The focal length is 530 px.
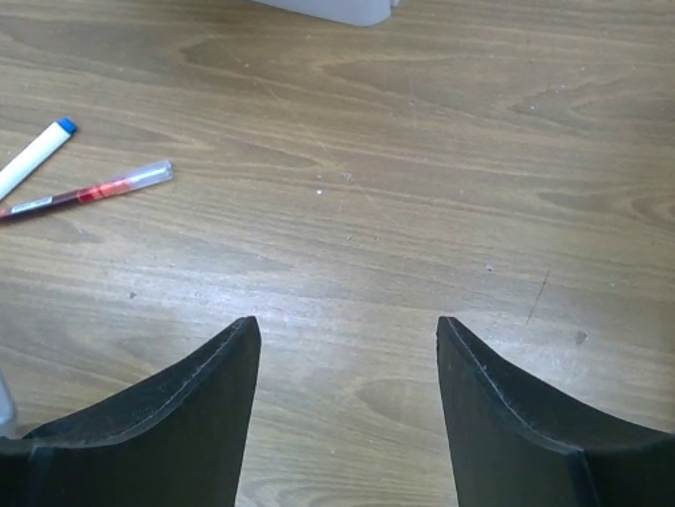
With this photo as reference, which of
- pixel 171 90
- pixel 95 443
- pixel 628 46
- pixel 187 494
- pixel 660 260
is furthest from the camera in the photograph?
pixel 171 90

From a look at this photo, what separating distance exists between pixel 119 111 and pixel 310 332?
0.713 ft

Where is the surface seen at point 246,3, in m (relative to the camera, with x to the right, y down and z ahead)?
(-0.068, -0.187, 0.398)

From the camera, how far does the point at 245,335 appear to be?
0.135 meters

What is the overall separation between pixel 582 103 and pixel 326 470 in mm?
284

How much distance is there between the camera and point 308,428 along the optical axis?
1.030ft

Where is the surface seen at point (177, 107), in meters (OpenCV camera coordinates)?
(-0.115, -0.105, 0.384)

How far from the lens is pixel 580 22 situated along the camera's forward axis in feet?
1.158

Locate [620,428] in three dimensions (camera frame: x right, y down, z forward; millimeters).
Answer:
(39, 24, 70)

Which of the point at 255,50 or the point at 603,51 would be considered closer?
the point at 603,51

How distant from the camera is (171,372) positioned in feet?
0.346

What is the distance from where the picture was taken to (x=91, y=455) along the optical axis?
0.062 metres

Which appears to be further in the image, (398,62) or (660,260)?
(398,62)

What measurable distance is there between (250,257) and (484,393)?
27.2cm

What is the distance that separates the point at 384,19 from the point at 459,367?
328 mm

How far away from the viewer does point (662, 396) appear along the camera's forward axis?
28.7 cm

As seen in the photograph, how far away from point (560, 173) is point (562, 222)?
33 mm

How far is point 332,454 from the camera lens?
308 mm

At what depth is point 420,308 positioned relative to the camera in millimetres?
321

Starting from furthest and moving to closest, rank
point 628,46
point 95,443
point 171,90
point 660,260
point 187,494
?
point 171,90 > point 628,46 > point 660,260 > point 187,494 > point 95,443

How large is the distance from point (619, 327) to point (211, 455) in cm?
27.4

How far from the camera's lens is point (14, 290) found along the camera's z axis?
0.367 m

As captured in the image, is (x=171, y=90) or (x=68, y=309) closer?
(x=68, y=309)
